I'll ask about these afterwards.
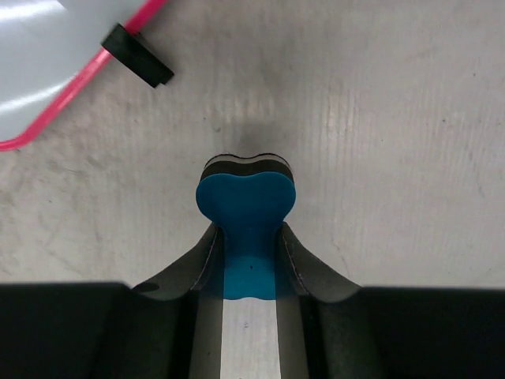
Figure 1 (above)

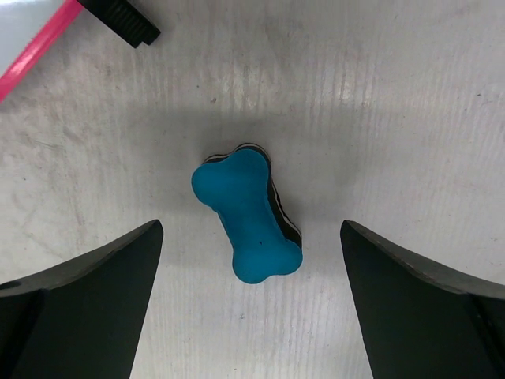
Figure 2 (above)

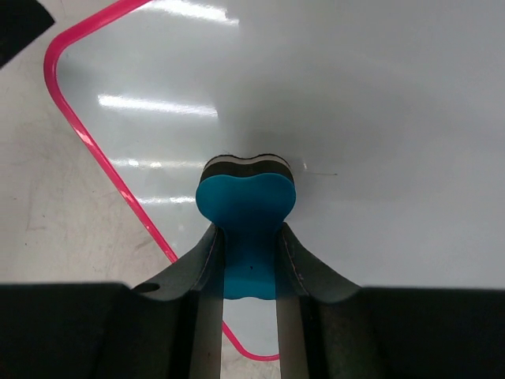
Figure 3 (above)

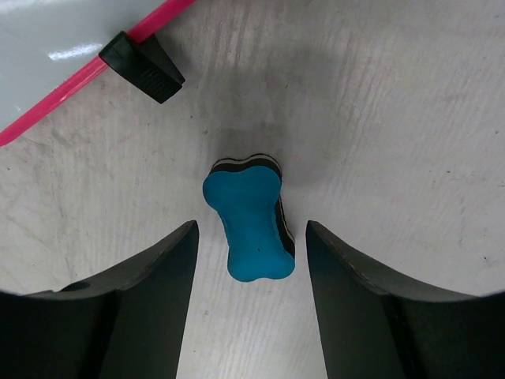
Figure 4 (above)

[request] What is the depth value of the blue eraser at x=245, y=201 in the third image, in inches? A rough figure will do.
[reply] The camera is 5 in from the blue eraser at x=245, y=201 in the third image.
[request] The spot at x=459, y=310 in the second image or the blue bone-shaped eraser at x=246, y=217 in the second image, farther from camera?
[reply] The blue bone-shaped eraser at x=246, y=217 in the second image, by depth.
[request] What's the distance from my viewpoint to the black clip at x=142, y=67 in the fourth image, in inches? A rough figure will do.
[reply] Close to 5 in.
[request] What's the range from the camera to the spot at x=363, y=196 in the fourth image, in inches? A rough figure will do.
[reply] The camera is 7 in from the spot at x=363, y=196 in the fourth image.
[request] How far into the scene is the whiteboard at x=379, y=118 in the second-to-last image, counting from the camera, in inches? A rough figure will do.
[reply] Looks like 6 in.
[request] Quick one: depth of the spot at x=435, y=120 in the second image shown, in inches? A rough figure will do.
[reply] 6 in, roughly.
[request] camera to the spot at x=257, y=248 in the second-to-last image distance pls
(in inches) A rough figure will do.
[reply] The spot at x=257, y=248 in the second-to-last image sits about 5 in away.
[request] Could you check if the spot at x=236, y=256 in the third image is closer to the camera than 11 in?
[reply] yes
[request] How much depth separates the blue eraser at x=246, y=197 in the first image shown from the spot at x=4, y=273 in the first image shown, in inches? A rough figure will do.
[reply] The spot at x=4, y=273 in the first image shown sits 4 in further back.
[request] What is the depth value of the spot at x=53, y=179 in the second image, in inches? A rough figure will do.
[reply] About 7 in.
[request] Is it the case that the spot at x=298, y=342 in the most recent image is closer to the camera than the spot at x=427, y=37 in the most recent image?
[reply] no
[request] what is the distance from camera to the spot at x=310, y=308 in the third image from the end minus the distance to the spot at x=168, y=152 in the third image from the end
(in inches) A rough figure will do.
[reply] My estimate is 1 in.
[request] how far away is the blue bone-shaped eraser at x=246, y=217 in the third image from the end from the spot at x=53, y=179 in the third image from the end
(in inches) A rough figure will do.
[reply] Just about 5 in.
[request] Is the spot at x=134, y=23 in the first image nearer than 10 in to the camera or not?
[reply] yes
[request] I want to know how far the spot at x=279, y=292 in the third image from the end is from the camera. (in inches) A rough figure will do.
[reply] 8 in, roughly.
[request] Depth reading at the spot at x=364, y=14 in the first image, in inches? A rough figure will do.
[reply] Its depth is about 6 in.
